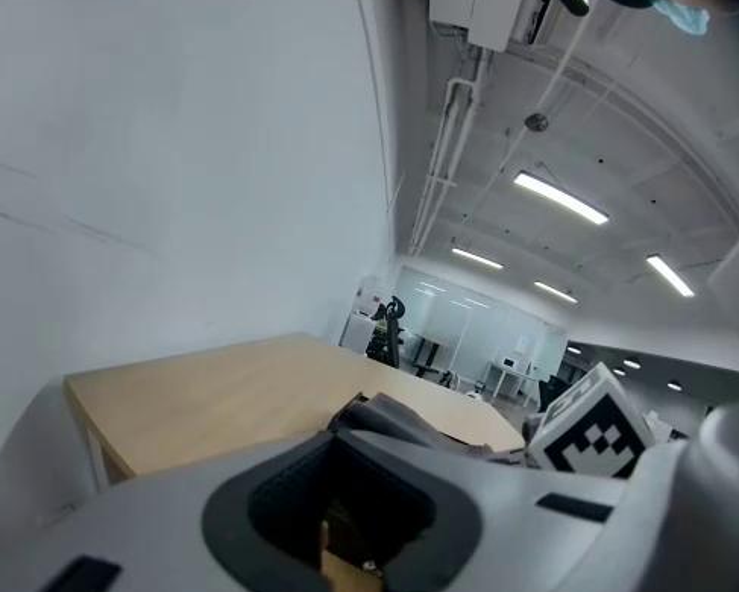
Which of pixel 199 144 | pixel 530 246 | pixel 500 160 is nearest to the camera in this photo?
pixel 199 144

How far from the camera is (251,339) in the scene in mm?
670

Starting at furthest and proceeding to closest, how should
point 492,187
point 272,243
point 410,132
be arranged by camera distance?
point 492,187, point 410,132, point 272,243

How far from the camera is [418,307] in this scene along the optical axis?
4775mm

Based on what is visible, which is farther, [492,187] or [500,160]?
[492,187]

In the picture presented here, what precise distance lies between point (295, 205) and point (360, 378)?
23.79 inches

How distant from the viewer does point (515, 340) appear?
4.67 metres

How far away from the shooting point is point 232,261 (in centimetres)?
49.8

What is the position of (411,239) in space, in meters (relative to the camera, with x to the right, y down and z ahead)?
(0.822, -1.092, 4.418)

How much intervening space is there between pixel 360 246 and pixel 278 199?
4.087 ft

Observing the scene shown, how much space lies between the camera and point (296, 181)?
2.188 ft

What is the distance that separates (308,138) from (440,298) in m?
4.48

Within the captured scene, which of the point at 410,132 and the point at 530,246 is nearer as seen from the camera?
the point at 410,132

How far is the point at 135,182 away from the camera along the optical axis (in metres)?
0.22

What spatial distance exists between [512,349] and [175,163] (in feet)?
18.83

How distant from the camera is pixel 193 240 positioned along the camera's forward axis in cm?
36.3

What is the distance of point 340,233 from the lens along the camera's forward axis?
49.47 inches

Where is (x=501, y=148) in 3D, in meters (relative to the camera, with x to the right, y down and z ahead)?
(1.663, -1.826, 2.493)

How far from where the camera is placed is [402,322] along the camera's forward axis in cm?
475.8

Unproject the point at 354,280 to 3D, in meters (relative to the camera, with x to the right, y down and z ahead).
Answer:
(-0.131, -0.142, 2.016)

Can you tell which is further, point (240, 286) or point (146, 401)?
point (240, 286)

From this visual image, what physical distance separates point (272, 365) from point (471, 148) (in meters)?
3.45

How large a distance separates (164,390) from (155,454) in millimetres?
141
